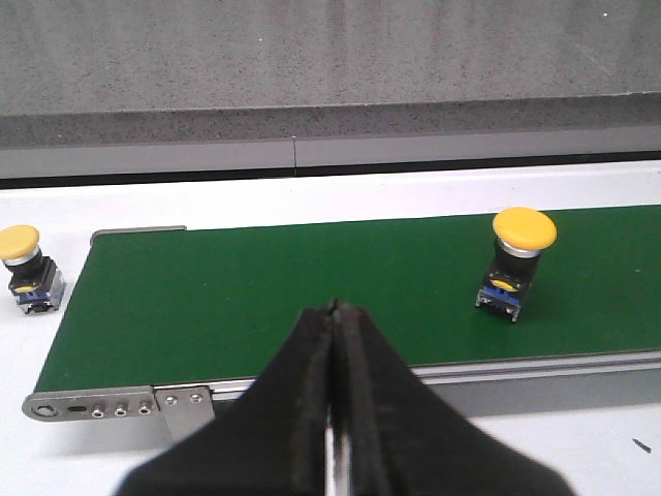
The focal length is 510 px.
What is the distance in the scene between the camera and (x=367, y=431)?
0.07m

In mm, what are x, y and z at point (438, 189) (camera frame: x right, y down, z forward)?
(125, -41, 592)

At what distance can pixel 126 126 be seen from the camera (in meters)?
0.54

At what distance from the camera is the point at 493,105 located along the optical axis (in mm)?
559

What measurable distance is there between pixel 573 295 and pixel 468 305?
0.261 feet

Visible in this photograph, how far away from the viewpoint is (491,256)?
409 mm

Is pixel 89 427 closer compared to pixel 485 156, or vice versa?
pixel 89 427

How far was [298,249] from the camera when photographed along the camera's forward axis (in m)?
0.41

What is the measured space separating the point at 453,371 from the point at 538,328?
71mm

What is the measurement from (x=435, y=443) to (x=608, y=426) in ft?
1.24

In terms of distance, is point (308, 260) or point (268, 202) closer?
point (308, 260)

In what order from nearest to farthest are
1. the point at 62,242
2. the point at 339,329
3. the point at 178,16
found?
the point at 339,329 < the point at 62,242 < the point at 178,16

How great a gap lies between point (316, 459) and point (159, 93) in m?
0.56

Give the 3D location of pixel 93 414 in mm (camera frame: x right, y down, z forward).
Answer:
(-148, 118, 318)

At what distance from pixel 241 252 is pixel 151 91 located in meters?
0.26

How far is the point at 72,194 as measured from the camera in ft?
1.91

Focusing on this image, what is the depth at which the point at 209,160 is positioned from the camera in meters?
0.59

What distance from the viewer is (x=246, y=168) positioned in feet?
1.99

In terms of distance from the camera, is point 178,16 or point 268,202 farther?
point 178,16

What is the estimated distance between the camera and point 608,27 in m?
0.72

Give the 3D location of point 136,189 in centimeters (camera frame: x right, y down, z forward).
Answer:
(-22.6, -4.1, 59.1)

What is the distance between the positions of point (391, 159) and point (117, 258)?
13.19 inches

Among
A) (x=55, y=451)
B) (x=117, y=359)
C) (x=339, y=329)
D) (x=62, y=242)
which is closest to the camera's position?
(x=339, y=329)
